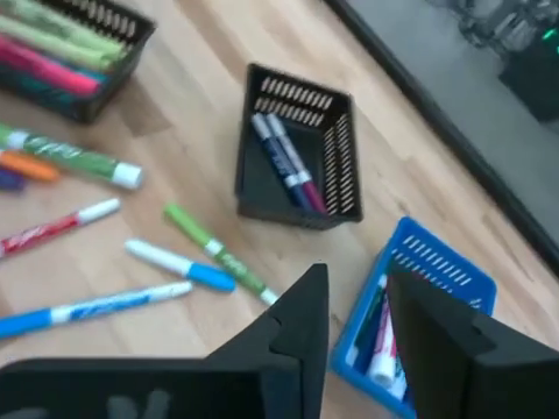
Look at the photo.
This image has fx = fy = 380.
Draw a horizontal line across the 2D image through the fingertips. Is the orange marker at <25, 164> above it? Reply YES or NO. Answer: YES
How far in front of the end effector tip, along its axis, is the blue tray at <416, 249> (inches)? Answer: 9.1in
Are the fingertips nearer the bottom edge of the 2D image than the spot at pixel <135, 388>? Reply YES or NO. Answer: NO
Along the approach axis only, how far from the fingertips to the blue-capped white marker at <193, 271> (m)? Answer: 0.161m
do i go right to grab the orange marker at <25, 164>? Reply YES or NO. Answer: NO
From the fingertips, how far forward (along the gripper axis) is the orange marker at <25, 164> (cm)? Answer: 17.4cm
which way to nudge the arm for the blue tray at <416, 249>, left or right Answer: Right
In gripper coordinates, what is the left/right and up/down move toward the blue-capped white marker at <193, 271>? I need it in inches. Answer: Left 4.4in; down 3.5in
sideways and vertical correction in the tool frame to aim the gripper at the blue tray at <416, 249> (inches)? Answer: Right 3.1in; down 4.1in
